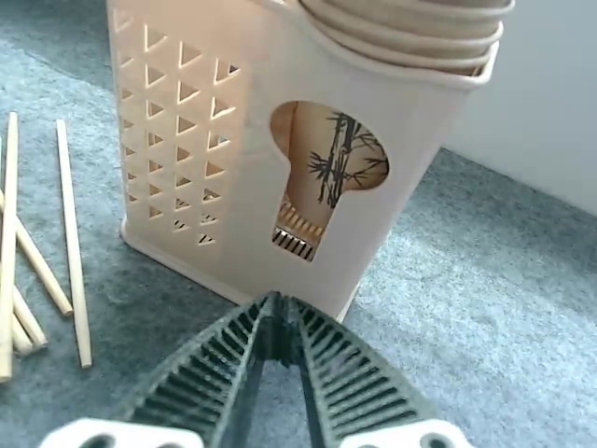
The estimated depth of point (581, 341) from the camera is 29.0 centimeters.
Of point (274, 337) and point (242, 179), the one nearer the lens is point (274, 337).
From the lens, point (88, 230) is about 24.4 centimeters away.
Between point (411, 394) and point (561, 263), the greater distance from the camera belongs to point (561, 263).
